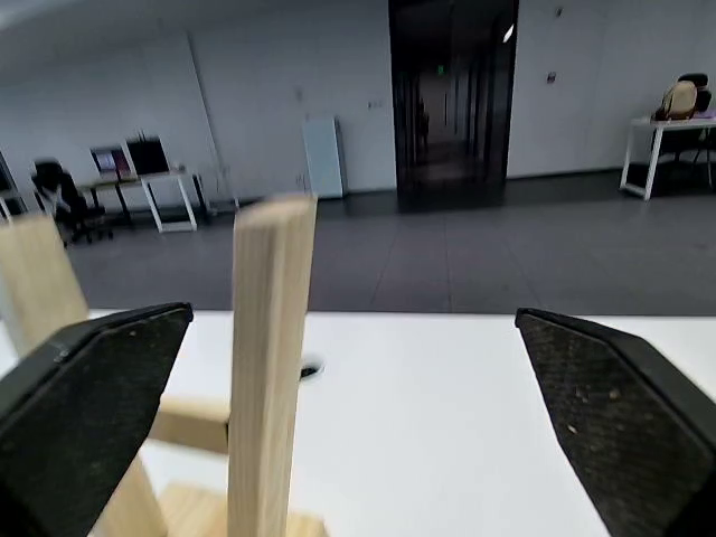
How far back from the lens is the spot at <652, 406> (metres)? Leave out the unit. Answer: 0.055
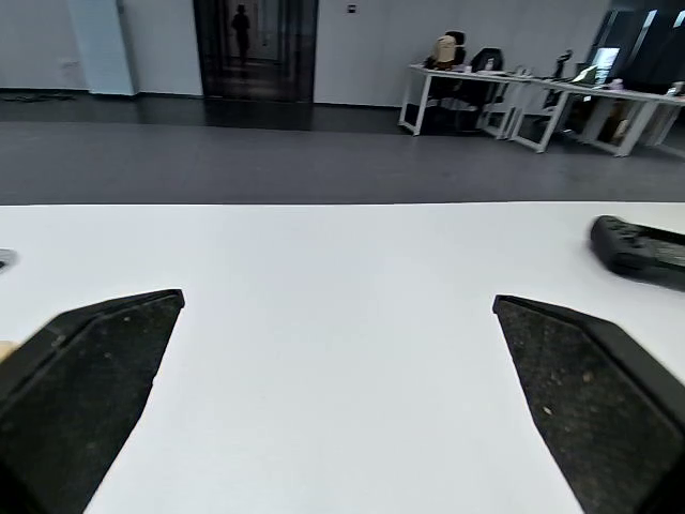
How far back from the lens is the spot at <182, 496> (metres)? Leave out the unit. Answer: 0.157
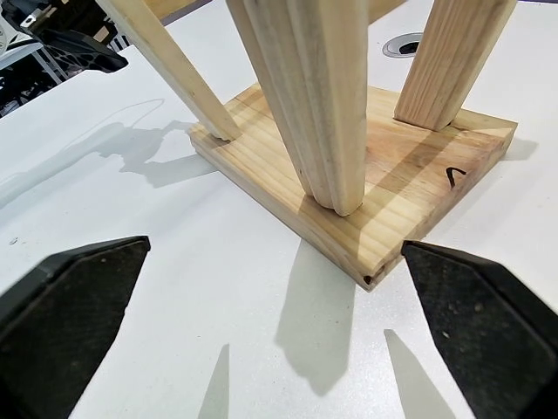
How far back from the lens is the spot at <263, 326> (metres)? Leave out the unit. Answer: 0.149
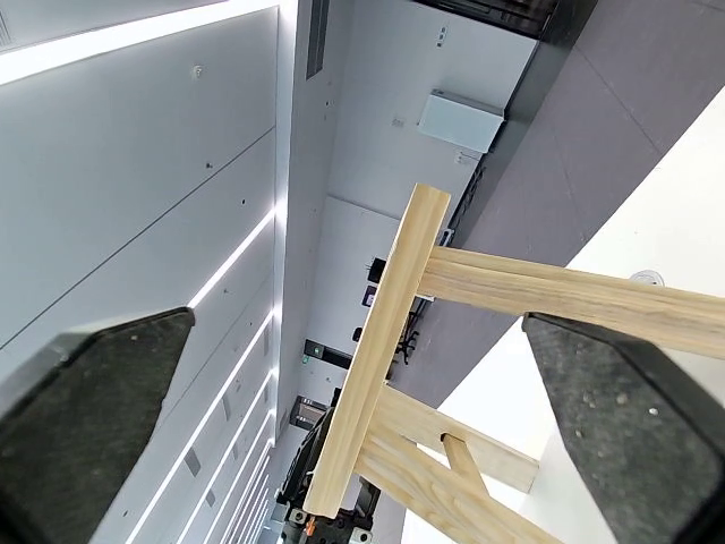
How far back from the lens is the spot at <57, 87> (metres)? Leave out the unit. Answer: 1.587
